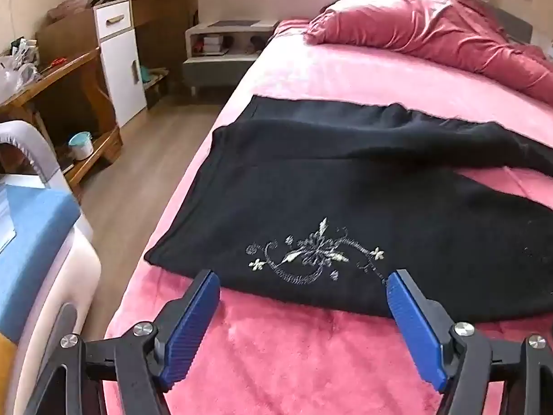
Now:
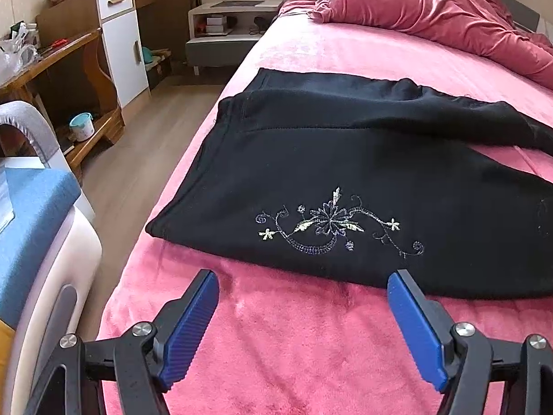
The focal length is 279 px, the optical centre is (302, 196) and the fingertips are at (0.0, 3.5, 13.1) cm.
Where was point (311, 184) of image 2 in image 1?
[299, 216]
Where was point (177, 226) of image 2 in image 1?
[174, 255]
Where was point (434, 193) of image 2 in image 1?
[419, 221]
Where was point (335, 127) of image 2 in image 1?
[324, 158]
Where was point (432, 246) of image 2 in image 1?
[417, 272]
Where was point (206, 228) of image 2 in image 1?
[200, 257]
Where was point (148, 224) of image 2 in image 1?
[147, 252]
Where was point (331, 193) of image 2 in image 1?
[318, 224]
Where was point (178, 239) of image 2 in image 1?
[174, 268]
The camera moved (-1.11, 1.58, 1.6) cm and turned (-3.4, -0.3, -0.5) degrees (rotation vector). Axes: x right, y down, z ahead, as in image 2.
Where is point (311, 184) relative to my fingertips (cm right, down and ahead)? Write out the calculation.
In image 1: (299, 216)
Lens distortion: too large to triangulate
Depth by eye ≈ 28.7 cm
Right of the camera = (x - centre x) · depth / focal length = (311 - 302) · 28.7 / 279 = 0.9 cm
Down from the camera = (y - centre y) · depth / focal length = (184 - 196) · 28.7 / 279 = -1.2 cm
From the fingertips = (right, down, depth) - fingertips = (0.9, -1.2, 28.7) - (0.0, 3.5, 13.1) = (0.9, -4.7, 15.6) cm
Between the fingers? no
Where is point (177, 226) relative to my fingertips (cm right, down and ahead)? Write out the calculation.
In image 1: (174, 255)
Lens distortion: too large to triangulate
Depth by eye ≈ 24.6 cm
Right of the camera ≈ -11.9 cm
Down from the camera ≈ 2.9 cm
From the fingertips = (right, down, depth) - fingertips = (-11.9, 2.9, 24.6) - (0.0, 3.5, 13.1) = (-11.9, -0.6, 11.5) cm
Between the fingers? no
